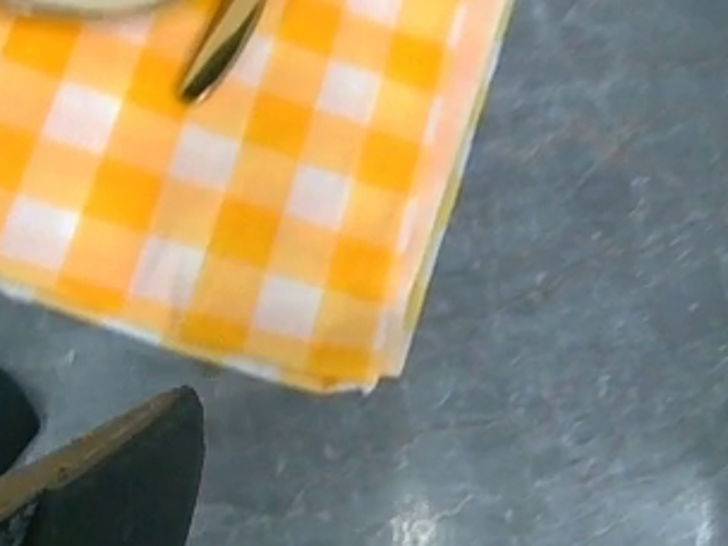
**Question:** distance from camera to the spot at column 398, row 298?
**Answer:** Approx. 41.6 cm.

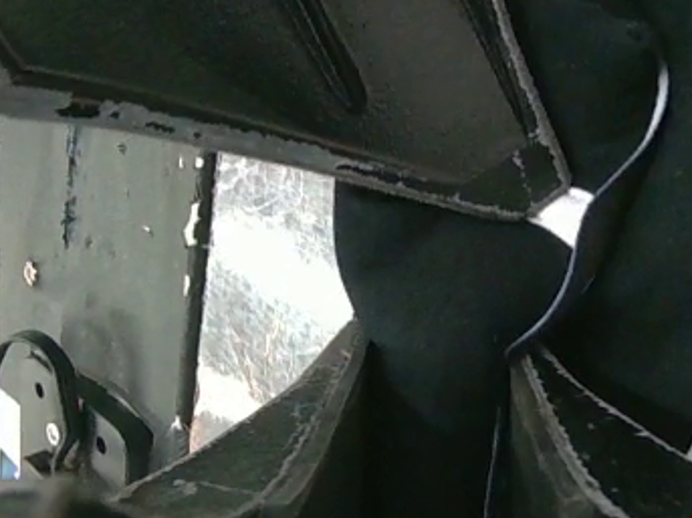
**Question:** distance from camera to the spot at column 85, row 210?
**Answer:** Approx. 26.2 cm.

